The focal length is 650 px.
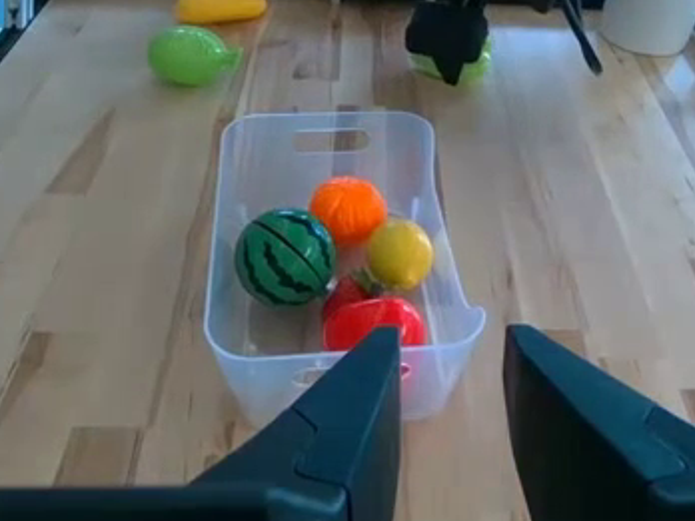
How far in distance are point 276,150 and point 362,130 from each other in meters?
0.06

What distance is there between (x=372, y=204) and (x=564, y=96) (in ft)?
0.89

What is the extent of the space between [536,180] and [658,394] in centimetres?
19.8

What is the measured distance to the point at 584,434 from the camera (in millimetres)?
69

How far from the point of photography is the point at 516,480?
0.35m

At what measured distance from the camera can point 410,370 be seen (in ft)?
1.07

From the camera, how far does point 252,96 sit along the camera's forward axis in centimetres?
58.4

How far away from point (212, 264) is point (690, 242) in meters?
0.35

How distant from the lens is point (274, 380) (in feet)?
1.05

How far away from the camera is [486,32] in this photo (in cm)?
54.4

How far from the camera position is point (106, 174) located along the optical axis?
1.608 feet

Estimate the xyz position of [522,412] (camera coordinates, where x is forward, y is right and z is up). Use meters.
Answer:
(0.091, 0.025, -0.022)

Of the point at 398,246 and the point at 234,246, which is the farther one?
the point at 234,246

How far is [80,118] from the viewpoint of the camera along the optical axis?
536 millimetres

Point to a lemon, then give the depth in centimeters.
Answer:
(400, 252), 40.3 centimeters

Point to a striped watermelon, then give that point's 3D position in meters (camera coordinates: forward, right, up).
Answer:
(284, 258), at (0.391, -0.037, 0.001)

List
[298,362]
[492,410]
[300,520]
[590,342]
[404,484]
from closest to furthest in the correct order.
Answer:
[300,520], [298,362], [404,484], [492,410], [590,342]

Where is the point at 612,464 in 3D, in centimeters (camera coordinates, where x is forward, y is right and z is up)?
(6.3, 2.6, -2.0)

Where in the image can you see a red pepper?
(372, 314)

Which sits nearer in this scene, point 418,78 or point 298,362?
point 298,362
